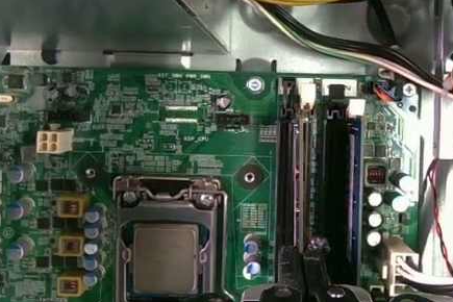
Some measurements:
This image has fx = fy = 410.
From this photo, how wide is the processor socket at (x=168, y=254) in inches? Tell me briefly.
Maybe 1.2 inches.

